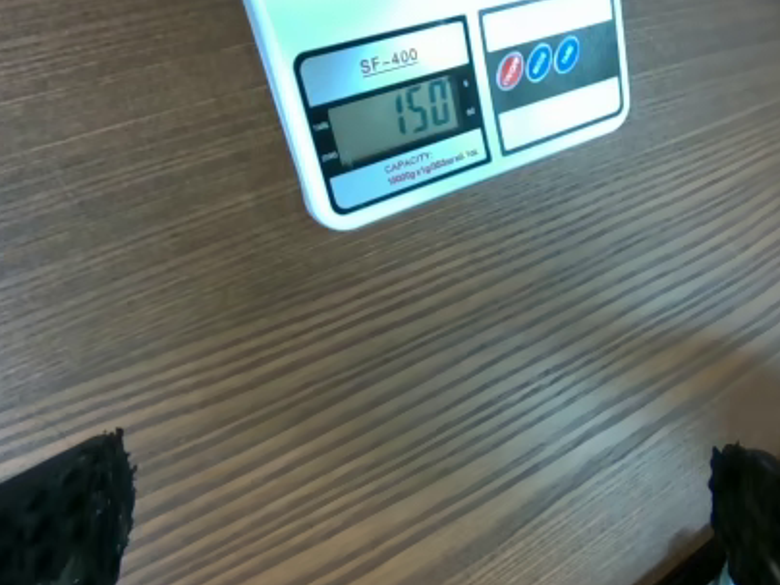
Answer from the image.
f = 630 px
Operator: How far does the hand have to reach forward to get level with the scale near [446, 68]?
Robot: 16 centimeters
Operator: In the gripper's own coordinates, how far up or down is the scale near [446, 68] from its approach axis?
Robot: 3 centimeters up
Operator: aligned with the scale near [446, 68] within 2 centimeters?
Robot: no
